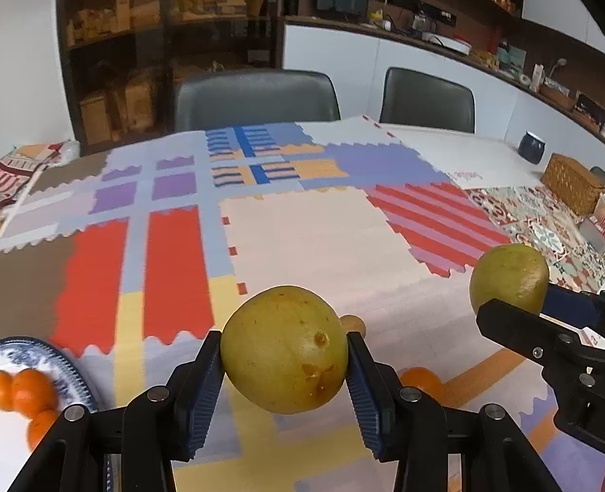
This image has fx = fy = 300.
Prompt: depth from camera for the surface at (234, 92)
(Unit: cm)
Response: 54.8 cm

Prompt: Give the depth of the surface at (335, 270) relative to the camera. (Unit: cm)
Response: 27.8 cm

Prompt: Give the depth of the surface at (355, 238) relative to the camera. (Unit: cm)
Response: 31.5 cm

Prompt: In the actual world, the surface at (465, 333) is how far from the surface at (399, 423)? (Unit: cm)
Response: 21.0 cm

Prompt: distance from camera to the surface at (399, 423)? (Unit: cm)
Response: 6.8 cm

Prompt: How much distance separates the camera from the surface at (75, 271)? (Unit: cm)
Response: 23.9 cm

